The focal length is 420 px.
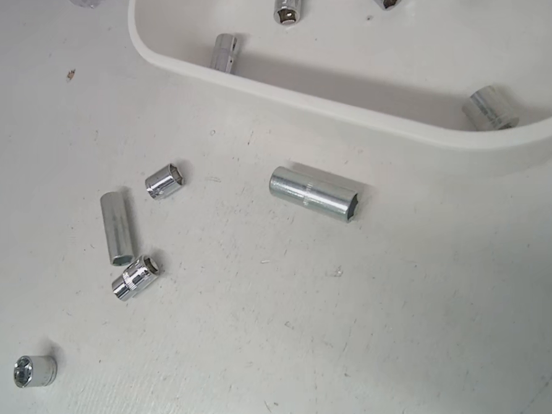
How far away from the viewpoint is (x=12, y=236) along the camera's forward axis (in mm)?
304

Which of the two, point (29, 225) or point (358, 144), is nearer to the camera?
point (358, 144)

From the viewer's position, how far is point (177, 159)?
0.270 meters

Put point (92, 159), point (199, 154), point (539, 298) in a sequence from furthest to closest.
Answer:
point (92, 159) → point (199, 154) → point (539, 298)

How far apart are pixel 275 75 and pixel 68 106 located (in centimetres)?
17.9

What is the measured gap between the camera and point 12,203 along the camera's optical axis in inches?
12.37

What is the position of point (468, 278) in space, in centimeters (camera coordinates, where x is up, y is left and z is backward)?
(-3.0, -8.3, -20.5)

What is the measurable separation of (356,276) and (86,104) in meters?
0.238

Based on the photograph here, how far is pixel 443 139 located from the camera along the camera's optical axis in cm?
15.8

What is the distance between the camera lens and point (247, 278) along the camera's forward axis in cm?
23.4

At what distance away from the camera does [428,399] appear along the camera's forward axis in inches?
7.71

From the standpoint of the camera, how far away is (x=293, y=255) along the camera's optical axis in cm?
23.0

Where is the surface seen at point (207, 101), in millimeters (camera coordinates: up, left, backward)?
(65, 46, -273)

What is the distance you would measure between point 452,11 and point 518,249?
119 mm

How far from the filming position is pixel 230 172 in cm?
25.5

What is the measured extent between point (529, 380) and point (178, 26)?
0.861 feet

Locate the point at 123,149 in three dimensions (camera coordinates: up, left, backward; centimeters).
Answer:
(3.9, 11.1, -28.7)

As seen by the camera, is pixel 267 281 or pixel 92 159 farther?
pixel 92 159

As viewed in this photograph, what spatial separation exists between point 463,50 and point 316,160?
86 mm

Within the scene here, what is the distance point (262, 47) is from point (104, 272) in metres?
0.174

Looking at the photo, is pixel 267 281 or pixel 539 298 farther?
pixel 267 281

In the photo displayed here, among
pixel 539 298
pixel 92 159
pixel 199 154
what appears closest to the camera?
pixel 539 298

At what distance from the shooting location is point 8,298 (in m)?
0.290
